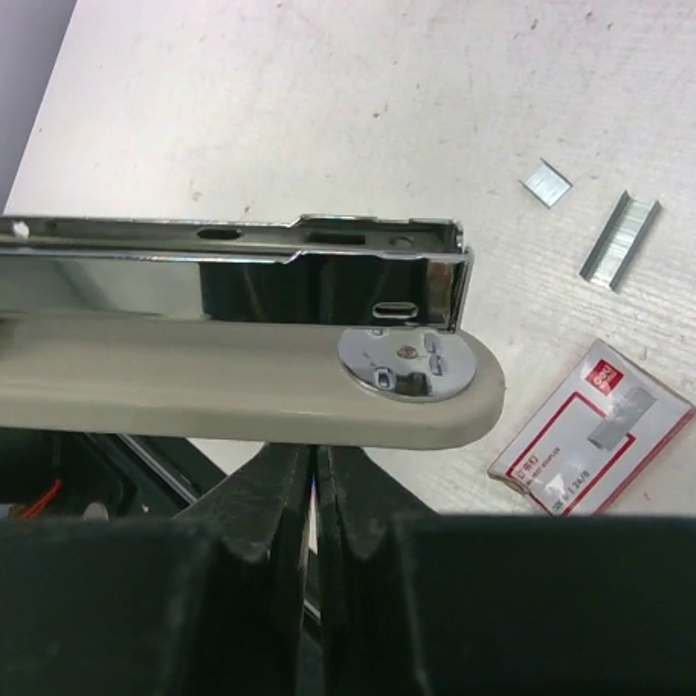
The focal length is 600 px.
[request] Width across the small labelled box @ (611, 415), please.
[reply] 3.9 cm
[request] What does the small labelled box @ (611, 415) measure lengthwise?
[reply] 6.1 cm
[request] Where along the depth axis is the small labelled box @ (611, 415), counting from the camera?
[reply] 21.1 cm
